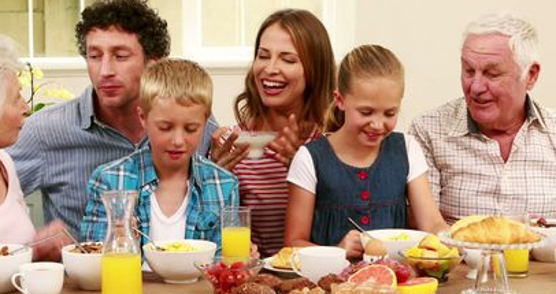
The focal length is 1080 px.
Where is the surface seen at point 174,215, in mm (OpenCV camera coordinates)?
(-239, 158, 2479)

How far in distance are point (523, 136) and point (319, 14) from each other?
6.88 feet

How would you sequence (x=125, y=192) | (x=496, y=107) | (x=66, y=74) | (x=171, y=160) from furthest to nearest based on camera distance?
1. (x=66, y=74)
2. (x=496, y=107)
3. (x=171, y=160)
4. (x=125, y=192)

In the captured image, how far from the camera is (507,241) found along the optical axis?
2046mm

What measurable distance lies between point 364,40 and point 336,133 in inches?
80.3

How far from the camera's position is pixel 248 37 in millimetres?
4938

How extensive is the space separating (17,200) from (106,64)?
463mm

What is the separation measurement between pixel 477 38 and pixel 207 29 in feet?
6.96

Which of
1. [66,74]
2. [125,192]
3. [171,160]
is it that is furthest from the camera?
[66,74]

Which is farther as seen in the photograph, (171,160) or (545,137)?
(545,137)

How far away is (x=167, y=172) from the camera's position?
252cm

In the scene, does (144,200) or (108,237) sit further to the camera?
(144,200)

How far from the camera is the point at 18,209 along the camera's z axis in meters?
2.50

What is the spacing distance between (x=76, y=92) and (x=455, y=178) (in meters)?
2.07

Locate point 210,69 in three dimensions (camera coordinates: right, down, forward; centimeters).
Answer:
(-29, -34, 467)

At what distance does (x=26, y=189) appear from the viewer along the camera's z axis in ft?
9.57

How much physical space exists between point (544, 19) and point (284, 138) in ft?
7.91

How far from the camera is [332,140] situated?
274 centimetres

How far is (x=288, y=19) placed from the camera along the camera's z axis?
295 centimetres

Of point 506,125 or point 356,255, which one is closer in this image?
point 356,255

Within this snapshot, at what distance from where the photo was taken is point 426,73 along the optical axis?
15.6 ft

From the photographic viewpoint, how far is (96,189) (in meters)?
2.45

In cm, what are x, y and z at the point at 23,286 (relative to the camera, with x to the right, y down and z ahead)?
(-49, 27, 206)
